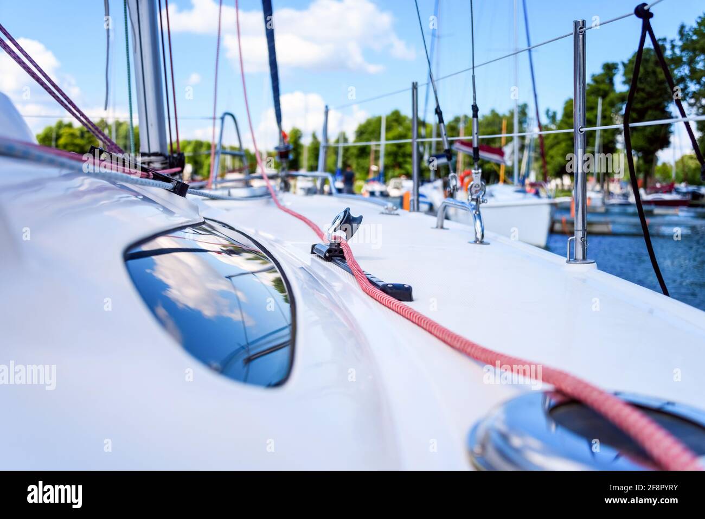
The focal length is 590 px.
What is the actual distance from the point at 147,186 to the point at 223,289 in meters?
0.63

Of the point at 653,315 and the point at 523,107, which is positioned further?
the point at 523,107

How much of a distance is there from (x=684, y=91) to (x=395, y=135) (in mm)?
26808

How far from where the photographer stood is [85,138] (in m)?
34.8

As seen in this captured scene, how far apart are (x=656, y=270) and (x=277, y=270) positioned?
4.84ft

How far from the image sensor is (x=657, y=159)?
29422mm

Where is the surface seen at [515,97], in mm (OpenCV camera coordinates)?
(1986, -1970, 7133)

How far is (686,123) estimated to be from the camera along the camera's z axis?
76.7 inches

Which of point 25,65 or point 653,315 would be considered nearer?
point 653,315

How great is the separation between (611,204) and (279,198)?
2583 cm

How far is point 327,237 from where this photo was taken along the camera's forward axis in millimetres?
2064

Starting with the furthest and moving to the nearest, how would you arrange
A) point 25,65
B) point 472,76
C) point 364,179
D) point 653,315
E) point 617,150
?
point 364,179 > point 617,150 > point 472,76 > point 25,65 > point 653,315

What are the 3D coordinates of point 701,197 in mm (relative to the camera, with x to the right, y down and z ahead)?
(16903, -3021, 28344)

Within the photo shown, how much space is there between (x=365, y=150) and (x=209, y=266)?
43.1 m

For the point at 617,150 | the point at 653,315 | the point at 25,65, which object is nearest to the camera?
the point at 653,315

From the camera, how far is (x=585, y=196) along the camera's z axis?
2234 mm

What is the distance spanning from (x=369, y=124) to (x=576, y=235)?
48.0m

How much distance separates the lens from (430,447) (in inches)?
32.0

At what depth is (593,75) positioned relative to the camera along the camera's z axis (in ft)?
105

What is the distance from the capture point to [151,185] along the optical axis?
64.5 inches

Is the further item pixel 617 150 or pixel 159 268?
pixel 617 150

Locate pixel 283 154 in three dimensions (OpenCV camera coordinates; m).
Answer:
(-0.61, -0.93, 5.20)
